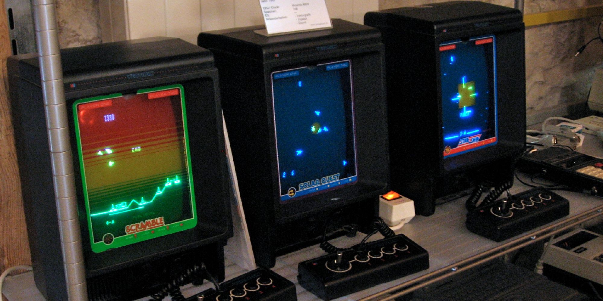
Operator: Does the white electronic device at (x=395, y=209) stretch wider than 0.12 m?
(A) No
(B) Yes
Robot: A
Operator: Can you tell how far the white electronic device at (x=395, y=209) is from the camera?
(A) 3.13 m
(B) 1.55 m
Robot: B
